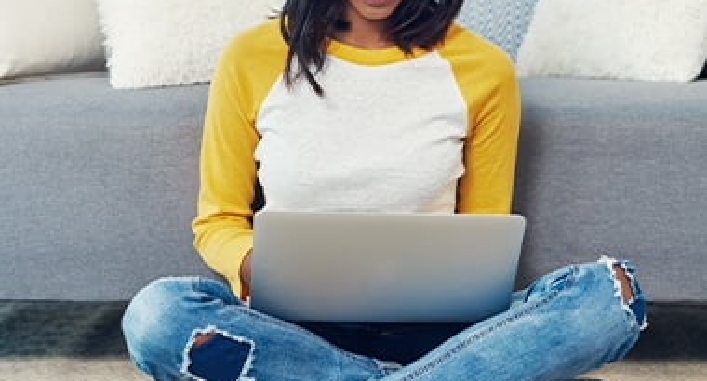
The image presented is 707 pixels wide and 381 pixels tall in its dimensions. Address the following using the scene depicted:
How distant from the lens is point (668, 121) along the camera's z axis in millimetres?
2434

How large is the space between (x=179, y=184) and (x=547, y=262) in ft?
1.85

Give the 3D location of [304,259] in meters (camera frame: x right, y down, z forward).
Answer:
(-0.06, 0.08, 1.88)

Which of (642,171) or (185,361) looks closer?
(185,361)

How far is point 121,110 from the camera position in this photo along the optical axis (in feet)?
8.15

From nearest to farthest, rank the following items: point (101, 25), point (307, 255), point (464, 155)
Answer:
point (307, 255), point (464, 155), point (101, 25)

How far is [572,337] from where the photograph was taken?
6.42ft

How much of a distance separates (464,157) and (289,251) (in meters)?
0.42

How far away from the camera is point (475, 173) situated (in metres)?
2.19

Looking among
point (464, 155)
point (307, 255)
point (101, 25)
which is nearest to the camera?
point (307, 255)

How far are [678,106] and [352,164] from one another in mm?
604

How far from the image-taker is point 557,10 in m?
2.79

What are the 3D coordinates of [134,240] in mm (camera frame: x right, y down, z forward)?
(-326, 75, 2476)

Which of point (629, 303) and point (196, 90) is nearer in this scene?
point (629, 303)

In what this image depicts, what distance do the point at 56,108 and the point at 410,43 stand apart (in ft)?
1.98

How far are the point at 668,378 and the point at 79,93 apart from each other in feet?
3.27

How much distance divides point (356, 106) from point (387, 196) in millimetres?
129

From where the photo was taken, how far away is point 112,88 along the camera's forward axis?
102 inches

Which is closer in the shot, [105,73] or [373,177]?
[373,177]

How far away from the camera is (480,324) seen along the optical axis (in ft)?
6.48

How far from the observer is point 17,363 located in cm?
260

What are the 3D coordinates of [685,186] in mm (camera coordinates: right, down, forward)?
(494, -5, 2434)

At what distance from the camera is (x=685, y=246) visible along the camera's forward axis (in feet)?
8.01
